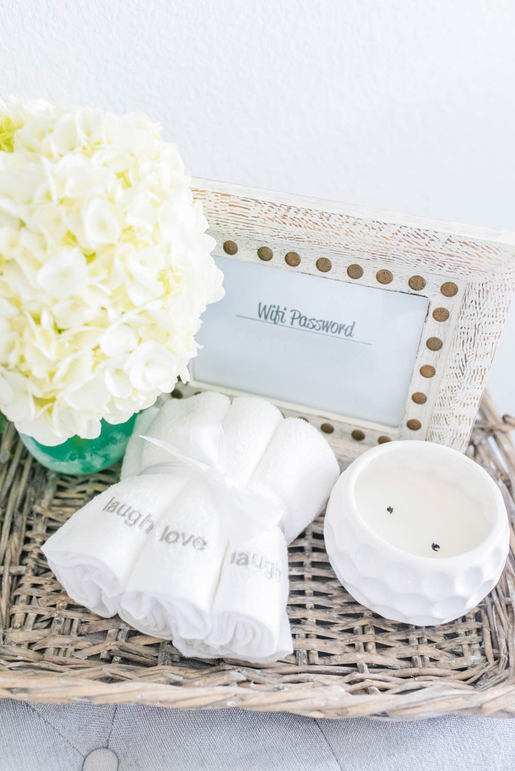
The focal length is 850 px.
Measure the width of the white ceramic candle holder from the image.
(a) 107 mm (b) 218 mm
(a) 107 mm

In this picture, how far from the camera is the rolled washcloth near (200, 529)?
(a) 793 mm (b) 458 mm
(b) 458 mm

